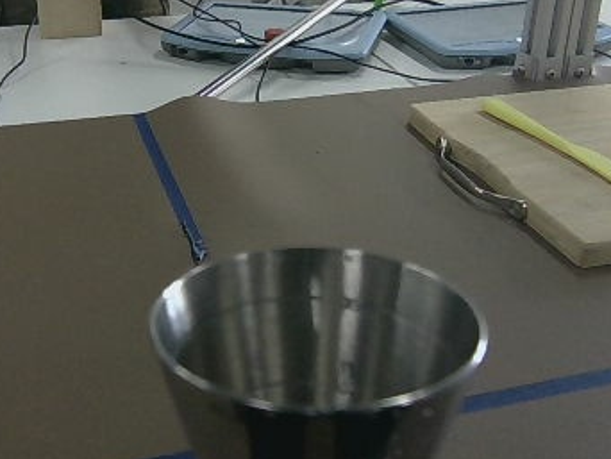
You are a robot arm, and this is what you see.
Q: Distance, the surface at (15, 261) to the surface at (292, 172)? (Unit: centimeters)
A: 21.2cm
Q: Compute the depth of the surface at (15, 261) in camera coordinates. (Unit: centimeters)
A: 48.6cm
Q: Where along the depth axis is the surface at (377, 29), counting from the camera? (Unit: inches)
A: 47.3in
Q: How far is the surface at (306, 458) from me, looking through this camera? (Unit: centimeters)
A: 17.8cm
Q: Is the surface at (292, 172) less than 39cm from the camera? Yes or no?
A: no
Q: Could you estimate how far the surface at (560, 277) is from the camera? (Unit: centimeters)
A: 49.7cm
